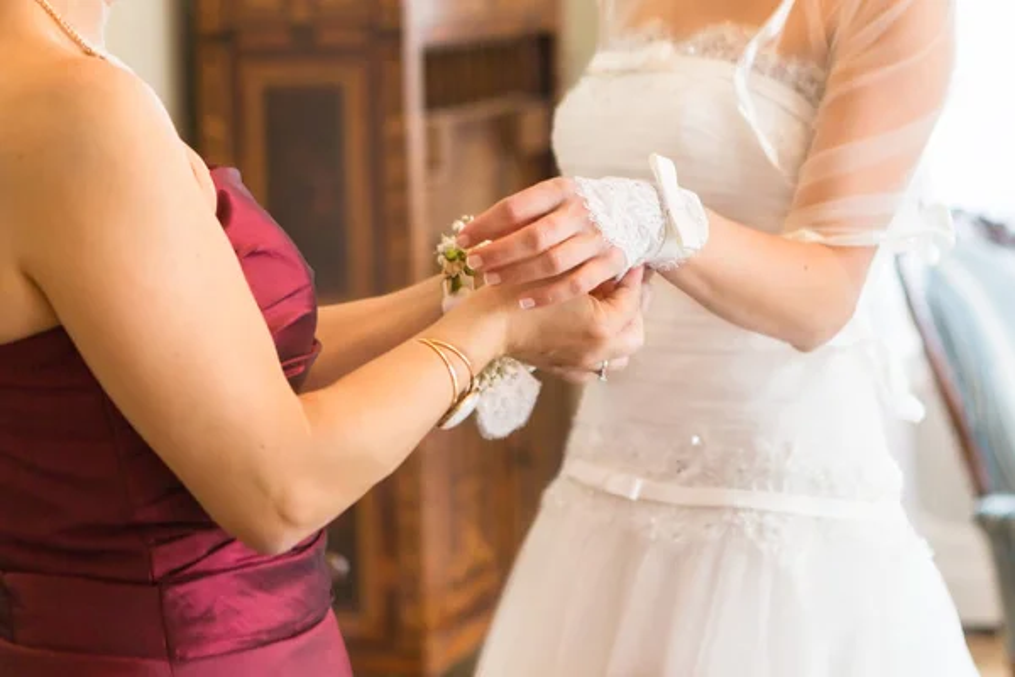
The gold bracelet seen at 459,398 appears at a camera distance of 176cm.
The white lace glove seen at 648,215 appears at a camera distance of 189cm.
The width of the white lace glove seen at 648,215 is 10cm.
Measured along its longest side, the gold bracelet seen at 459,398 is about 6cm.
